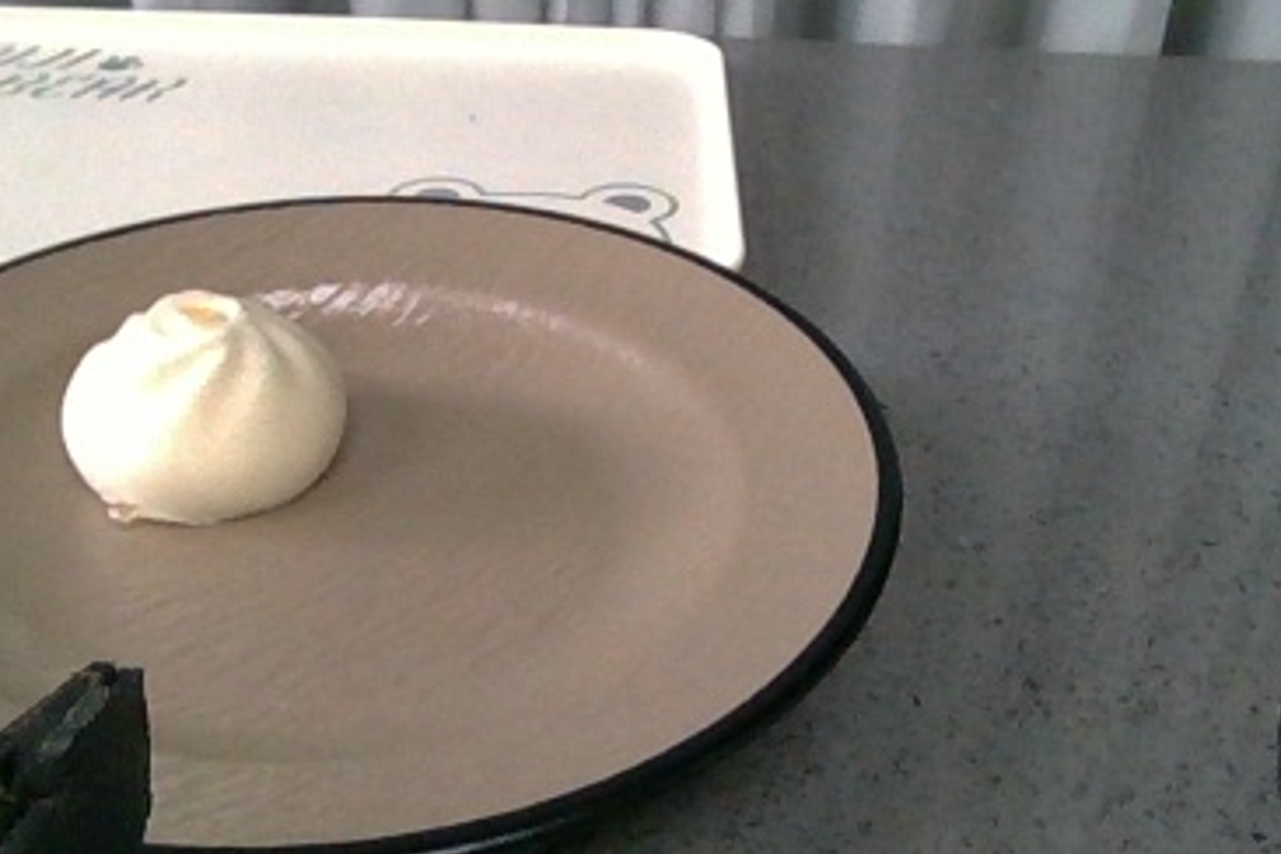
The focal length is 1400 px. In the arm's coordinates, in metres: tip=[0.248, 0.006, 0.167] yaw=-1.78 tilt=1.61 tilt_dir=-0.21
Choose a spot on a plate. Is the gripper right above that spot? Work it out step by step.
Plate: at (596, 526)
Where the gripper would land: below the image
Error right in the image ≈ -0.005 m
Error up in the image ≈ 0.169 m
Image right, in the arm's axes = (cos(yaw), sin(yaw)) = (cos(-1.78), sin(-1.78)) = (-0.208, -0.978)
Image up, in the arm's axes = (-sin(yaw), cos(yaw)) = (0.978, -0.208)
Move = error right × image right + error up × image up = -0.005 × (-0.208, -0.978) + 0.169 × (0.978, -0.208) = (0.166, -0.030) m
Goal = tip + move = (0.248, 0.006) + (0.166, -0.030) = (0.414, -0.024) m
Length of the move = √(0.166² + (-0.030)²) = 0.169 m
Lined up (within 0.02 m)? 0.169 ≥ 0.02, so no
